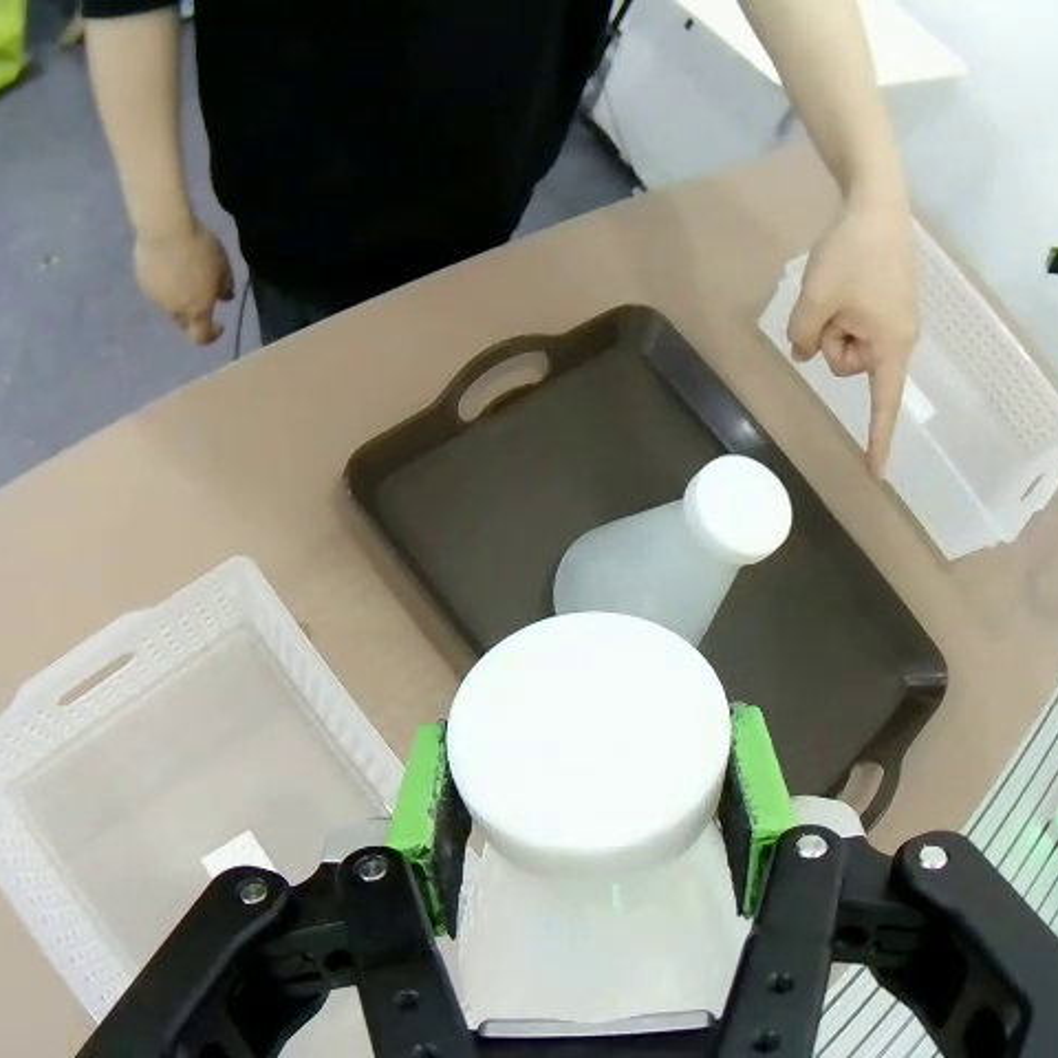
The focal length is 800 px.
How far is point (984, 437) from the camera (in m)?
0.71
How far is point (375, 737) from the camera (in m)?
0.39
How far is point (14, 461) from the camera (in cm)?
117.4
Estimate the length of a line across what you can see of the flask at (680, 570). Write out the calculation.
True size ≈ 7.3 cm
Edge pixels: (646, 510), (711, 623)
Apparent size = sqrt((711 - 646)^2 + (623 - 510)^2) = 130 px
